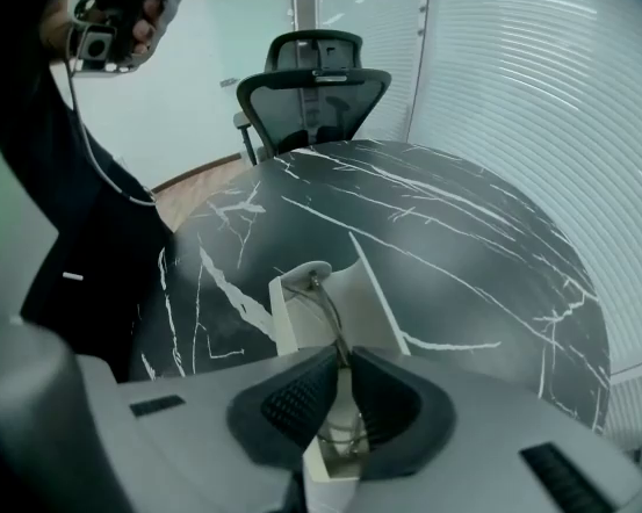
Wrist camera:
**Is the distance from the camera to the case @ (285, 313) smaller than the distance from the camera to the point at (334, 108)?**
yes

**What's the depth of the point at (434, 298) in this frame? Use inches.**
approx. 6.0 in

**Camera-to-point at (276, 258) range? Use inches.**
approx. 7.6 in

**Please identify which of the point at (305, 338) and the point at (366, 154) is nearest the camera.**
the point at (305, 338)

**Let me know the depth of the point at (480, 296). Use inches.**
approx. 5.7 in

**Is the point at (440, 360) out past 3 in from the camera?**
yes

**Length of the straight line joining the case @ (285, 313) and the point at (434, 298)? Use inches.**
approx. 5.6 in

